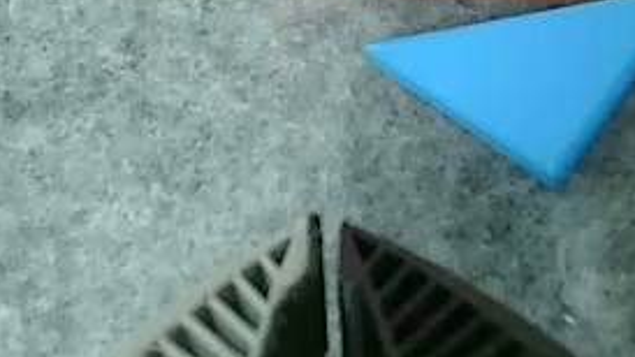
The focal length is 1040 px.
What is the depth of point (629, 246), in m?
0.149
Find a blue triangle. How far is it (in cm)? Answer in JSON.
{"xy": [531, 82], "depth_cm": 14.7}
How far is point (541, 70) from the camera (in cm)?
14.7
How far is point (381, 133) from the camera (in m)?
0.157
